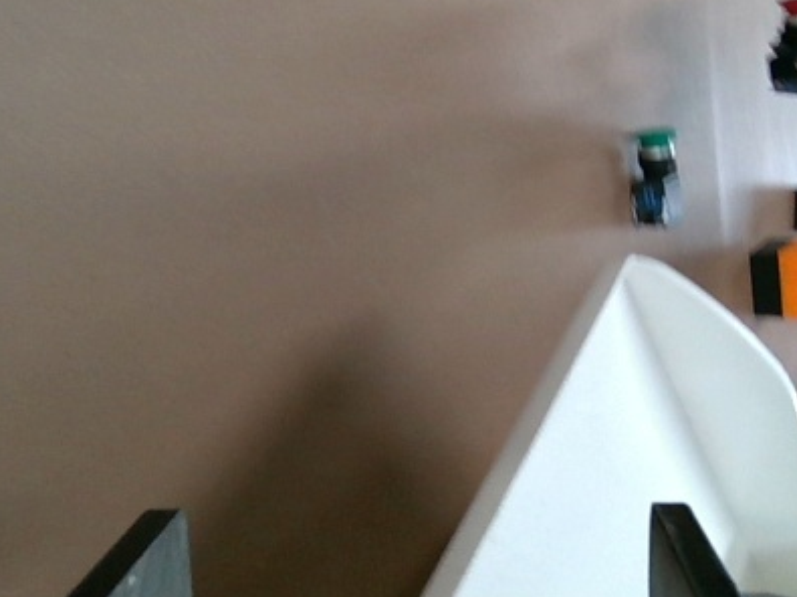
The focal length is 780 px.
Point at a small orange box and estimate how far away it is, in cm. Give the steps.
Location: (791, 265)
Opposite edges: (787, 238), (793, 317)
Apparent size = √((793 − 787)² + (317 − 238)²) = 79 px
True size ≈ 9.0 cm
Depth = focal length × true size / apparent size = 780 × 9.0 / 79 = 88.9 cm
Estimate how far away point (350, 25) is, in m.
0.412
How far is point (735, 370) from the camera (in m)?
0.385
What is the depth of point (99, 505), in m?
0.311
